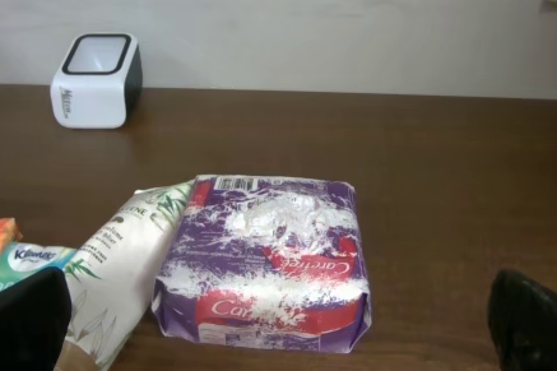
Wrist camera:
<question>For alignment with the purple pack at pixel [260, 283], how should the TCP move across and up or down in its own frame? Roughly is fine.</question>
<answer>It's 1 centimetre left and 10 centimetres down in the gripper's frame.</answer>
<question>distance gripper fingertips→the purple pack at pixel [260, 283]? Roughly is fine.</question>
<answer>Around 15 centimetres, I'd say.</answer>
